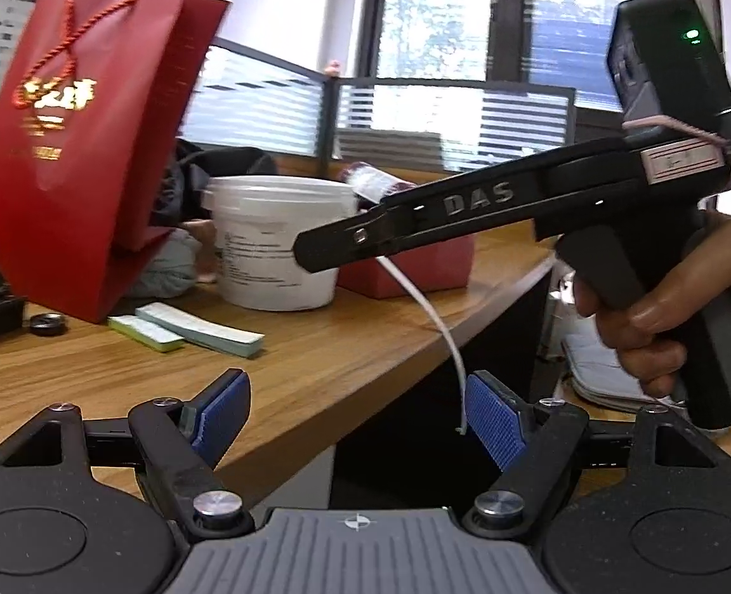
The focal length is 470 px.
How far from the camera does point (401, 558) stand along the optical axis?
0.055 meters

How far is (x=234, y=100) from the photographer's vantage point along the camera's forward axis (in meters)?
0.935

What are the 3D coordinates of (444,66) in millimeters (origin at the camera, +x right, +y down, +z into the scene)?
(353, -1019, 1916)

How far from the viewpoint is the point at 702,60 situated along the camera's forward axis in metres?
0.137

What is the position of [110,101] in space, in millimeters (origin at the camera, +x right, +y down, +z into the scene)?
(-176, -131, 271)

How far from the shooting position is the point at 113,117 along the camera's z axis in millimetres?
269

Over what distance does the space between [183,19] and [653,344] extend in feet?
1.238

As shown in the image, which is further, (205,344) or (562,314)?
(562,314)

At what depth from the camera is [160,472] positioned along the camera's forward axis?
73 mm

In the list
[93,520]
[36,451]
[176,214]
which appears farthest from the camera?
[176,214]

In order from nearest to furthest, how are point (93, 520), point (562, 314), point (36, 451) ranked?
point (93, 520) → point (36, 451) → point (562, 314)

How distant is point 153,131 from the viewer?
0.294 m

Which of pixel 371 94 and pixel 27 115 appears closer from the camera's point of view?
pixel 27 115

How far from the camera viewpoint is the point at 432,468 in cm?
120.4

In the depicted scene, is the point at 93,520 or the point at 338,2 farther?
the point at 338,2

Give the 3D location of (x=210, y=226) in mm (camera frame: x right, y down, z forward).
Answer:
(-132, -59, 385)

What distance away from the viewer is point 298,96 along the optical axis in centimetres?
108.5

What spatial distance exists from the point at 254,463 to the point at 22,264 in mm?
243

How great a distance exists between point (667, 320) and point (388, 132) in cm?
100.4

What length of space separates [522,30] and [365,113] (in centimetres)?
111.2

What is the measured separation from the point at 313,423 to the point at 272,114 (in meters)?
0.982

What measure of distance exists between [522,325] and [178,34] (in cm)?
92.0

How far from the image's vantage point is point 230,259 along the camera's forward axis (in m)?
0.346
